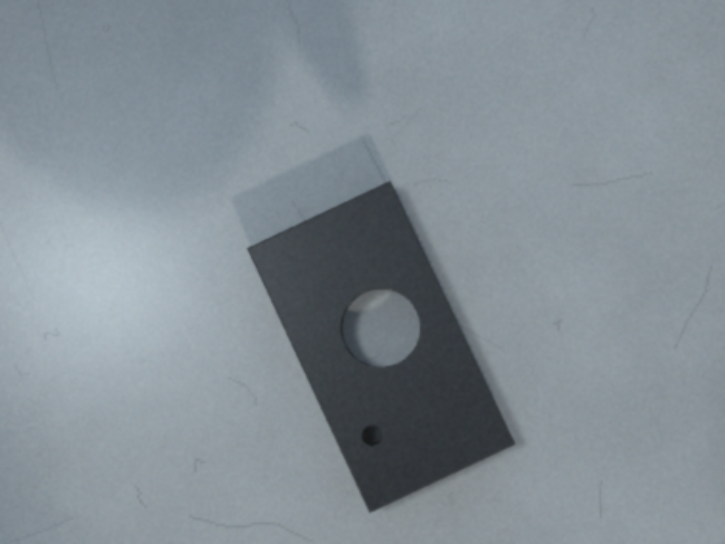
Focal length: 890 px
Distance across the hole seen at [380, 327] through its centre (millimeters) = 18
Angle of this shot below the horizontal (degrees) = 85
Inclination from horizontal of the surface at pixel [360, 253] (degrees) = 0
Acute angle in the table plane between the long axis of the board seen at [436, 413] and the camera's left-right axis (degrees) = 65
